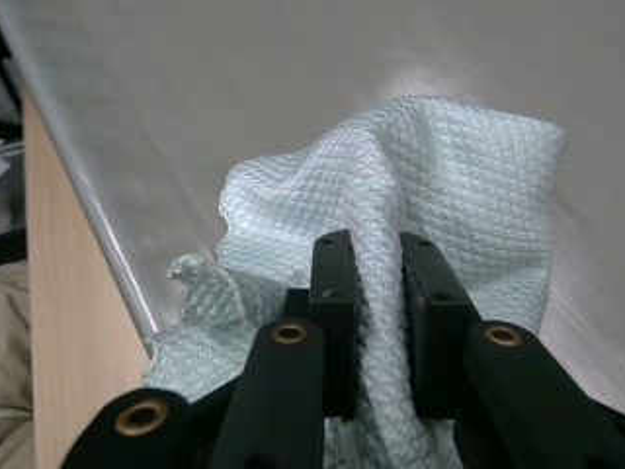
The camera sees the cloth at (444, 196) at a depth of 155 millimetres.
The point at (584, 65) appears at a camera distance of 413 millimetres.
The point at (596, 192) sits 344 millimetres from the camera.
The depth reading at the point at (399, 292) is 88 millimetres.
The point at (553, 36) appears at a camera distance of 435 millimetres.
